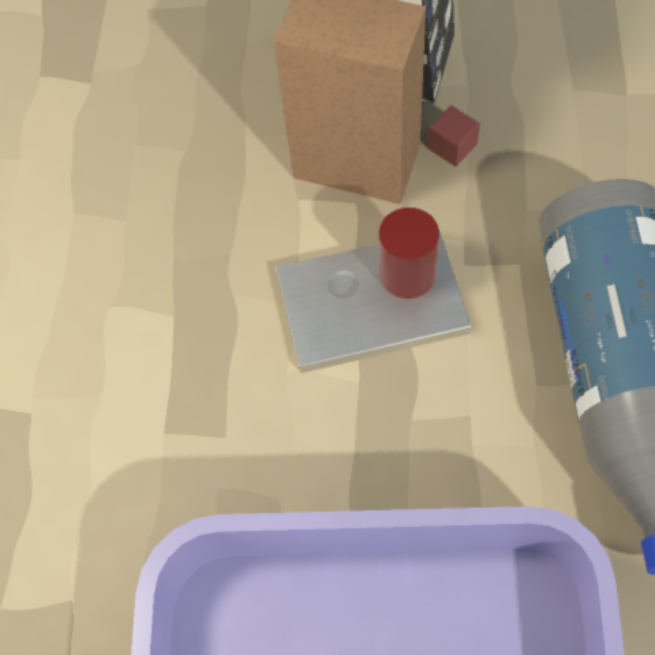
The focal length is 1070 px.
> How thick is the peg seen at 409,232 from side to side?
29 mm
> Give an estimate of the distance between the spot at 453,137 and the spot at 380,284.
92 mm
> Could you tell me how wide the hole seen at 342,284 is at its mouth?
16 mm
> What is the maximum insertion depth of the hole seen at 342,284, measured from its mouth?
5 mm
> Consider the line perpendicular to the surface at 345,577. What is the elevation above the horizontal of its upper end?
90°
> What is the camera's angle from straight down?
26°
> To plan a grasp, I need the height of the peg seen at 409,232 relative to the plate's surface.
40 mm
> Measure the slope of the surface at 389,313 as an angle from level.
0°
